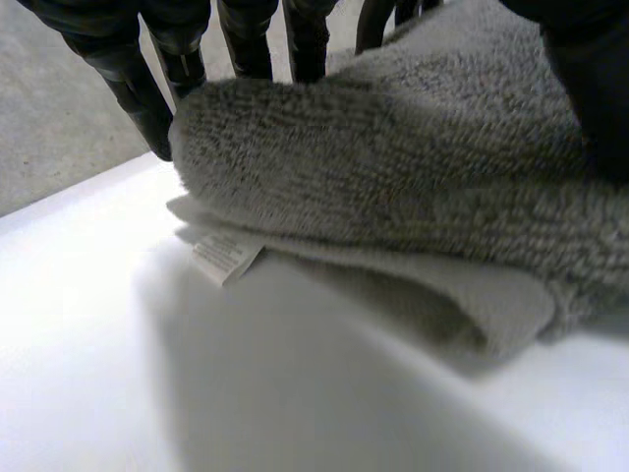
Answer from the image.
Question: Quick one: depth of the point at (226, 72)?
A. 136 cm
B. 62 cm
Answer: B. 62 cm

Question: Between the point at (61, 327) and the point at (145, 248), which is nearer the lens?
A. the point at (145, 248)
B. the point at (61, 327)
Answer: B. the point at (61, 327)

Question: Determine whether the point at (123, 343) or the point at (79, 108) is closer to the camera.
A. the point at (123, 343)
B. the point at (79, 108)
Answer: A. the point at (123, 343)

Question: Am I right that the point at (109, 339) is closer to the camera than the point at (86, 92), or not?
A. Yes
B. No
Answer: A. Yes

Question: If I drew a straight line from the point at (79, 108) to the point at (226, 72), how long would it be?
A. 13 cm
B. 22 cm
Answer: B. 22 cm

